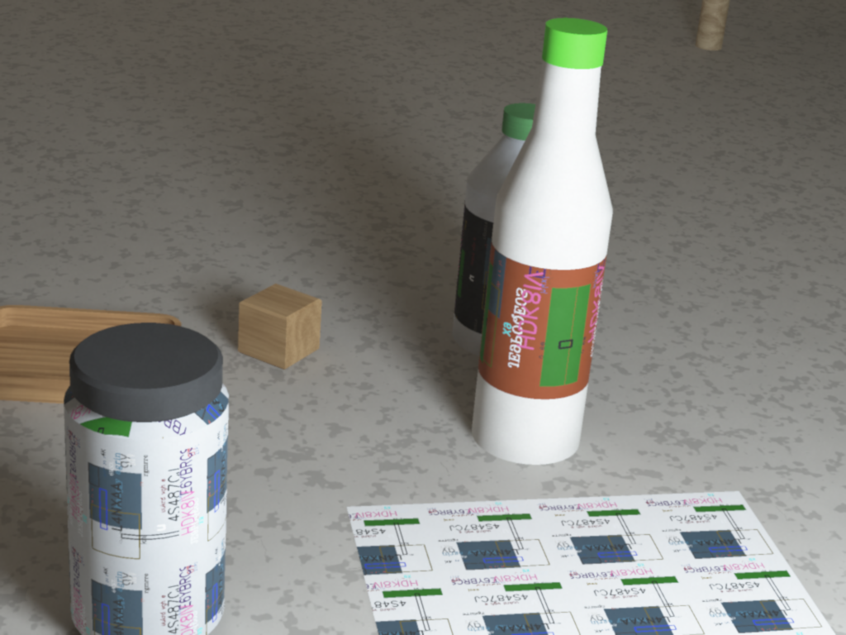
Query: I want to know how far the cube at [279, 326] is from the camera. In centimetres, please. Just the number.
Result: 86.0
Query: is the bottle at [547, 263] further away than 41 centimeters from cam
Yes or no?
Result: yes
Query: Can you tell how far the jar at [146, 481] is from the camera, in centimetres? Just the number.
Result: 58.8
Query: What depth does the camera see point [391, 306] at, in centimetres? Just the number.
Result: 95.9
